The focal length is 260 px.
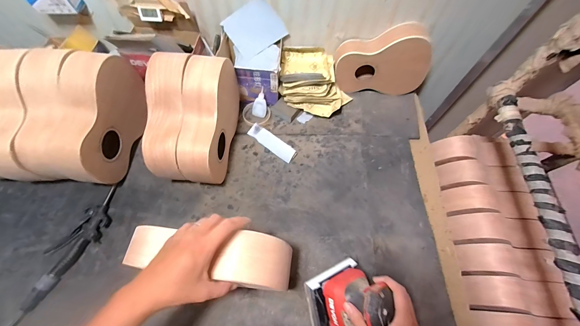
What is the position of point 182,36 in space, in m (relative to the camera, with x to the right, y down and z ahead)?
(-0.311, -0.367, 0.755)

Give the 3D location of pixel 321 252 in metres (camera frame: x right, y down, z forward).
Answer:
(0.076, 0.217, 0.629)

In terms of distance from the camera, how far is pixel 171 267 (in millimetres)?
340

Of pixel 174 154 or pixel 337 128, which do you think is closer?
pixel 174 154

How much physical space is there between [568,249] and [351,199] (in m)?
0.401

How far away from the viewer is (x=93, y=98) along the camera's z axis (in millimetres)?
547

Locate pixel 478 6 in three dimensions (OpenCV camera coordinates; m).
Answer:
(0.482, -0.401, 0.667)

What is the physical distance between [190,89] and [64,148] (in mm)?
271

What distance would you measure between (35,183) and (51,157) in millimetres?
185

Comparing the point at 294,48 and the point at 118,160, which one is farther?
the point at 294,48

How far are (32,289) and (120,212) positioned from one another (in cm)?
20.8

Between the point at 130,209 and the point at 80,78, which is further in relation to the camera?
the point at 130,209

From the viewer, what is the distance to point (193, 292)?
0.344 m

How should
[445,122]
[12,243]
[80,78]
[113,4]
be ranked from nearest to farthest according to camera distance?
[80,78] < [12,243] < [113,4] < [445,122]

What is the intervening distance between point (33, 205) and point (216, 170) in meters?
0.457

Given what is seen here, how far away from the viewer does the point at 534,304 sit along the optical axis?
0.624m

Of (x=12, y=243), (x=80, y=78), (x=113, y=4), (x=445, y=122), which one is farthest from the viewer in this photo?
(x=445, y=122)

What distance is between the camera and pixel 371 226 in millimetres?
650

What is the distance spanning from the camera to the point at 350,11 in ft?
2.279

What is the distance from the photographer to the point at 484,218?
66.4 centimetres

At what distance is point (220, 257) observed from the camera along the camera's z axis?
398 mm

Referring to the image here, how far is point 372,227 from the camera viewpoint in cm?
64.9

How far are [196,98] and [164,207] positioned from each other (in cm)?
29.4
